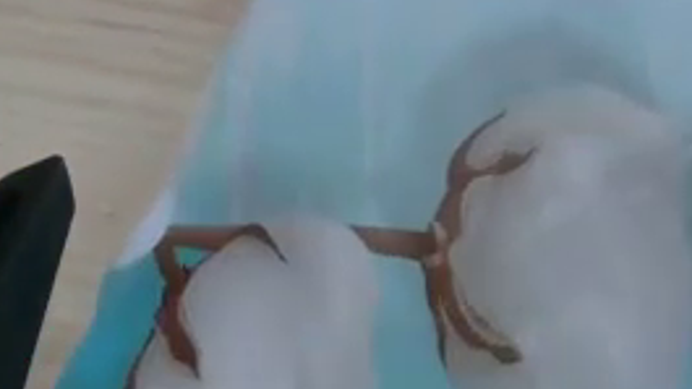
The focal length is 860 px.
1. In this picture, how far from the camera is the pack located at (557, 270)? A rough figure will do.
roughly 12 cm
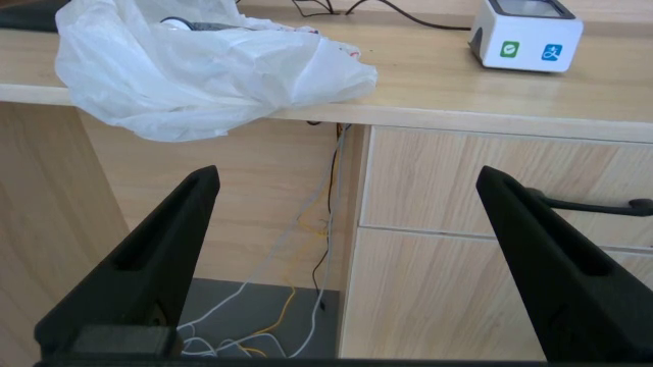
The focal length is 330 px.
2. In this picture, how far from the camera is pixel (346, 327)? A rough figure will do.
roughly 53 cm
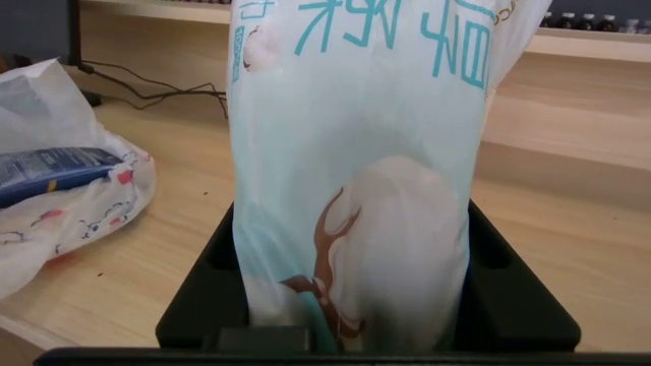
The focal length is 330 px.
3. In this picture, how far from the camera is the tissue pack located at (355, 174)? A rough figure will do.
roughly 7 cm
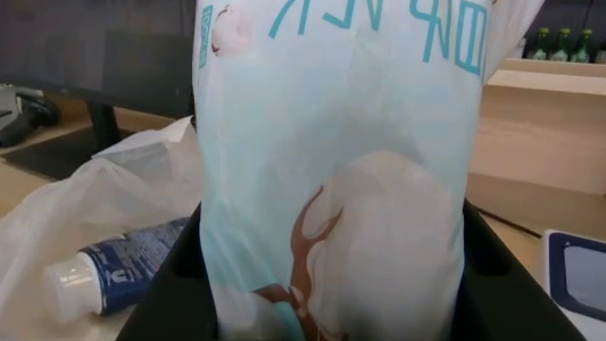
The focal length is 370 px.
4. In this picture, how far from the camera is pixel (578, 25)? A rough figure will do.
roughly 175 cm
